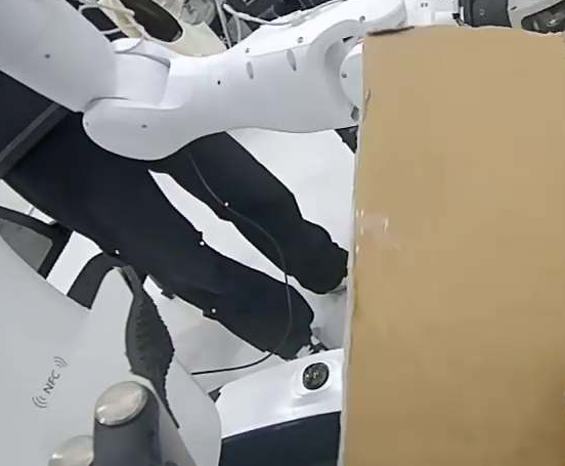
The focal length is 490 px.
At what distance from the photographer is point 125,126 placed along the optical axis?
556mm

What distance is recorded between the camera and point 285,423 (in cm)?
70.6

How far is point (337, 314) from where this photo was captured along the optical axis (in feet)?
4.308

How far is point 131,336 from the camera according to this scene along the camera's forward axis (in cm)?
10.1

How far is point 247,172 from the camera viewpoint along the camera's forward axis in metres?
1.154

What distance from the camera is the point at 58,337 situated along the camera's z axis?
406 millimetres

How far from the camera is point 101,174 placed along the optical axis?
0.918 metres

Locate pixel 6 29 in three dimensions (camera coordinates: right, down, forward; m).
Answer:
(-0.238, -0.177, 0.482)

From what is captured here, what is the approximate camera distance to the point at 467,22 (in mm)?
360

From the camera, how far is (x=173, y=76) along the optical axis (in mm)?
534
